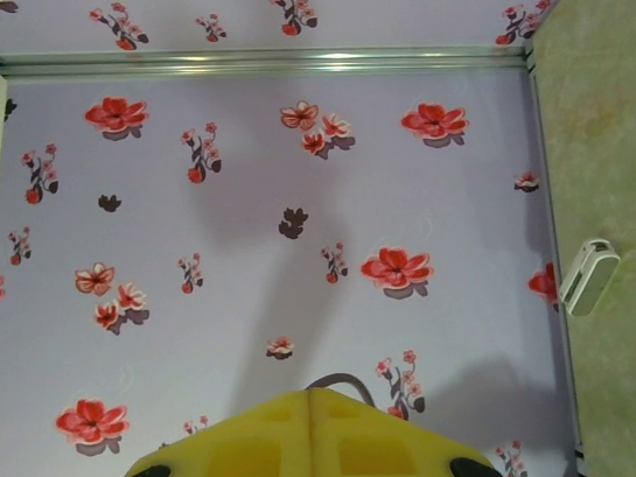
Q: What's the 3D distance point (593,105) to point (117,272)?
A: 75.4 cm
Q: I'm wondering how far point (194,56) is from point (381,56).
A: 34.0 cm
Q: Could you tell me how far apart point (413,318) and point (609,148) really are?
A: 36.8 cm
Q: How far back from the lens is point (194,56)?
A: 81.6 cm
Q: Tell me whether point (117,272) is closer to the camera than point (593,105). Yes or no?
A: no
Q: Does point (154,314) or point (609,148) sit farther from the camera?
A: point (154,314)
